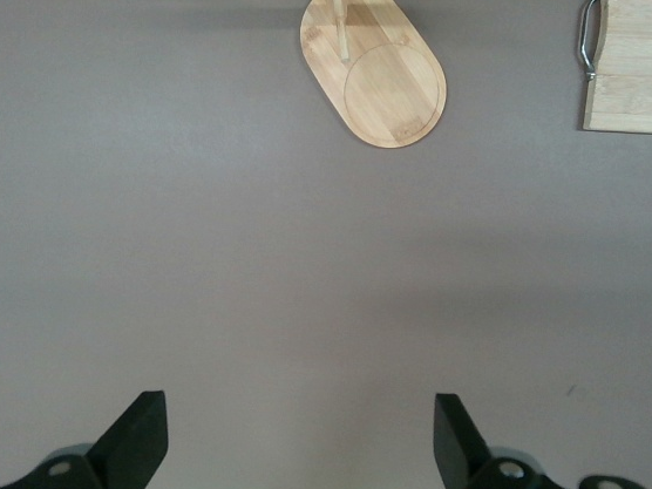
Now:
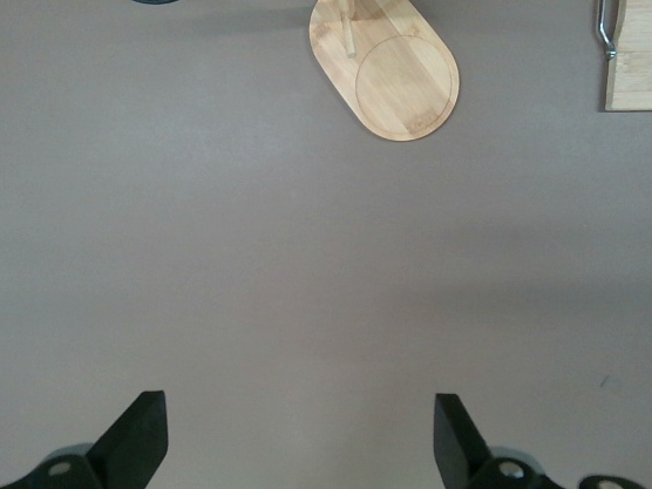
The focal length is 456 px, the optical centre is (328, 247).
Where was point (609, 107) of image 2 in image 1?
[587, 126]
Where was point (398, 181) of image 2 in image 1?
[382, 187]
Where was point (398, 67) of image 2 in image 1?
[387, 74]
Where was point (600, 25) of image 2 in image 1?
[582, 47]
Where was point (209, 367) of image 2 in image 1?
[183, 367]
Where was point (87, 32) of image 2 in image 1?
[69, 17]
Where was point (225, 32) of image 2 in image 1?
[214, 27]
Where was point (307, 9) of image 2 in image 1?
[299, 11]
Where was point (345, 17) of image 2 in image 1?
[340, 21]
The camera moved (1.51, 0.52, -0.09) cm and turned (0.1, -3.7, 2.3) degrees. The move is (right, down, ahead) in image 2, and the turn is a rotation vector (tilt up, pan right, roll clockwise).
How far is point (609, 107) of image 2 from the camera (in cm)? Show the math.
Same point in image 1: (587, 126)
Lens distortion: small
With the camera's turn undone = (587, 126) rotated by (-0.1, 3.7, -2.3) degrees = (622, 111)
Disparity in x = 622 − 609 = 13 px
Pixels from centre = 622 − 328 = 294 px
Depth = (focal length × move right − pixels from centre × move ahead) / disparity = (456 × 1.51 − 294 × (-0.09)) / 13 = (688.56 − (-26.46)) / 13 = 715.02 / 13 = 55.0 cm
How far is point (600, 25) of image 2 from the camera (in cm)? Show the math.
Same point in image 1: (582, 47)
Lens distortion: small
With the camera's turn undone = (582, 47) rotated by (-0.1, 3.7, -2.3) degrees = (613, 29)
Disparity in x = 613 − 600 = 13 px
Pixels from centre = 613 − 328 = 285 px
Depth = (focal length × move right − pixels from centre × move ahead) / disparity = (456 × 1.51 − 285 × (-0.09)) / 13 = (688.56 − (-25.65)) / 13 = 714.21 / 13 = 54.9 cm
